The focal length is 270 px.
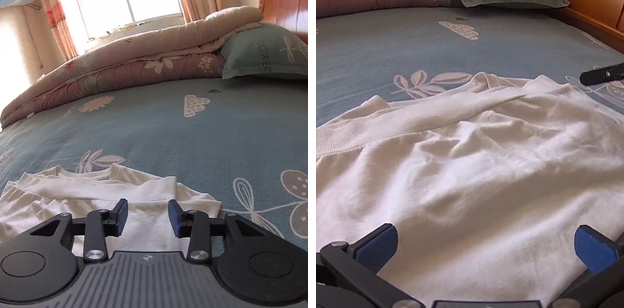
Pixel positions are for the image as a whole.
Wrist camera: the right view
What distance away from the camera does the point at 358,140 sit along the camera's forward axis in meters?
0.249

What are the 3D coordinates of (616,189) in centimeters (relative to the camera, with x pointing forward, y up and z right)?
(25.9, -3.7, 15.5)

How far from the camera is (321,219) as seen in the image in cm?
17.5

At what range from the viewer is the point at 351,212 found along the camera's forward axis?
0.606ft

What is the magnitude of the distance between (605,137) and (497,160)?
0.529ft

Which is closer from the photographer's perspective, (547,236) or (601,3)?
(547,236)

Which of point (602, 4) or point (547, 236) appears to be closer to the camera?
point (547, 236)

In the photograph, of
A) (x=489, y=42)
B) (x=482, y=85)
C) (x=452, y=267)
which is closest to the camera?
(x=452, y=267)

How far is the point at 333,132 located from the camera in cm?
24.9

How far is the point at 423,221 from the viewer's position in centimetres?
18.4

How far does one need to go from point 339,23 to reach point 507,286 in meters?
0.656

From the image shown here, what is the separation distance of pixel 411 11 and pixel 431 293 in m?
0.727

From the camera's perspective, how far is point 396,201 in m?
0.201

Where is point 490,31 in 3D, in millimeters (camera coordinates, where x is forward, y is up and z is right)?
(604, 291, 45)

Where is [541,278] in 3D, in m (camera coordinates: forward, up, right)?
(0.173, -0.088, 0.050)

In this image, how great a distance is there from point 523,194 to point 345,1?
69.5cm

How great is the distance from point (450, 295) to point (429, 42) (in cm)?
45.5

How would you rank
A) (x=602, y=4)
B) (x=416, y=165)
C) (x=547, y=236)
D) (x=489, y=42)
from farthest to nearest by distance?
(x=602, y=4) > (x=489, y=42) > (x=416, y=165) > (x=547, y=236)

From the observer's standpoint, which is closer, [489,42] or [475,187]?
[475,187]

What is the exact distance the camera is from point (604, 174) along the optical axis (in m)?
0.269

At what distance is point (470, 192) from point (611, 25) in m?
0.881

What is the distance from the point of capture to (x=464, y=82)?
1.238 feet

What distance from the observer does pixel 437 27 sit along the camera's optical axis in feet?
1.865
